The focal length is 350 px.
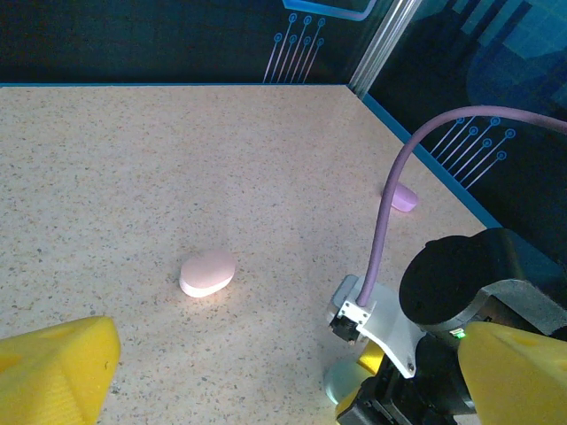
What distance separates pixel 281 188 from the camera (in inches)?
20.10

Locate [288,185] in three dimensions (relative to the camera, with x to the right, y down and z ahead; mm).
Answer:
(7, -40, 519)

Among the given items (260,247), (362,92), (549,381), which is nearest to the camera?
(549,381)

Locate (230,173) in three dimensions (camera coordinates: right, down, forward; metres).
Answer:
(-0.075, -0.055, 0.493)

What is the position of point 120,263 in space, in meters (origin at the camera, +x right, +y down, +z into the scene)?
(-0.166, 0.053, 0.351)

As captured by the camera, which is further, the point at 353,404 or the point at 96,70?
the point at 96,70

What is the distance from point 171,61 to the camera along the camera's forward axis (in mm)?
578

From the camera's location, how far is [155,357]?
1.003ft

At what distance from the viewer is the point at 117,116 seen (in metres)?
0.487

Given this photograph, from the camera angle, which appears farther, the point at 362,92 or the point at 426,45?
the point at 362,92

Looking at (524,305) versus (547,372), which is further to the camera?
(524,305)

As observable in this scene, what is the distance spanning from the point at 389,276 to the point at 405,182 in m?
0.237

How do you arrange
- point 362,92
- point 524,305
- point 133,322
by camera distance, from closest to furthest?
point 524,305, point 133,322, point 362,92

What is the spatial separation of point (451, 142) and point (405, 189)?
24.4 cm

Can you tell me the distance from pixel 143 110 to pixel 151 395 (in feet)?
1.297

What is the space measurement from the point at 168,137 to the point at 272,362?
33.6 centimetres

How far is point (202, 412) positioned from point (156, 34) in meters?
0.523

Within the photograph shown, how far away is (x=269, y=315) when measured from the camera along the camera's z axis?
37.2cm

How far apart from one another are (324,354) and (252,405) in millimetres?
94

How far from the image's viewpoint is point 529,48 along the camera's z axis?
591 mm

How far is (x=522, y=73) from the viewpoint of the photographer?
60.6cm

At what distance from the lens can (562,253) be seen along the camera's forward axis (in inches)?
24.14

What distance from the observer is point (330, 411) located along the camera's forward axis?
1.079 feet
